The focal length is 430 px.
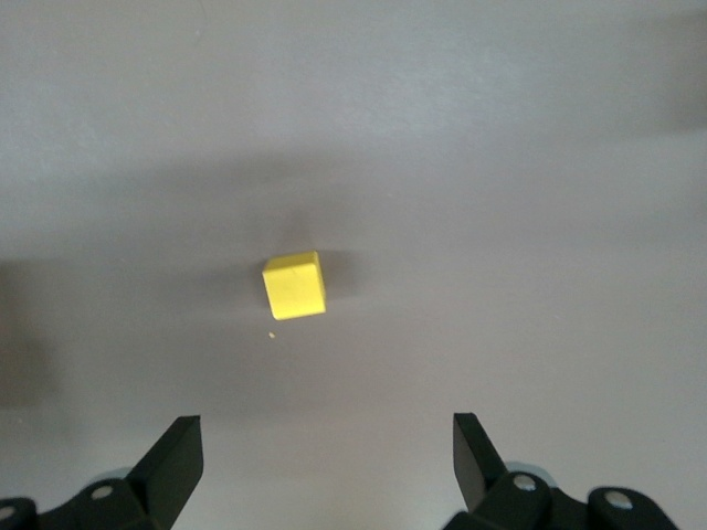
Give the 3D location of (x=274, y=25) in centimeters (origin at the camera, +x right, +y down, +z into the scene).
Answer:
(-7.3, -21.4, 37.7)

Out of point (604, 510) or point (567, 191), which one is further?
point (567, 191)

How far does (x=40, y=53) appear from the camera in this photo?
38.0 cm

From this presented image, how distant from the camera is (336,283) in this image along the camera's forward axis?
0.45 metres

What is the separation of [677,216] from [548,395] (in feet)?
0.78

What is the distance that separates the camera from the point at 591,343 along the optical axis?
18.80 inches

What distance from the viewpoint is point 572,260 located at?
447mm

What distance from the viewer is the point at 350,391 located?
0.49 meters

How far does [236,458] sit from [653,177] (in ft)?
1.82

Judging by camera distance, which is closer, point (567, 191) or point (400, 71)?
point (400, 71)

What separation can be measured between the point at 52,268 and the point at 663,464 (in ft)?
2.45

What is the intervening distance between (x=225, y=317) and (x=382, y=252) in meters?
0.18

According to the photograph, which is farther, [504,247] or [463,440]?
[504,247]

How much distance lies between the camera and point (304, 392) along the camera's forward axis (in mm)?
490

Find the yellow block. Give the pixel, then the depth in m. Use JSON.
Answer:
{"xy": [295, 285], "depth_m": 0.396}

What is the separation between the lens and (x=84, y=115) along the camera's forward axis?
39.6 cm

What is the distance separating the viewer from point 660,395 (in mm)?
500

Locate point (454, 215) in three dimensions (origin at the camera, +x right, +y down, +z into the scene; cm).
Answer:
(9.9, -5.1, 43.1)
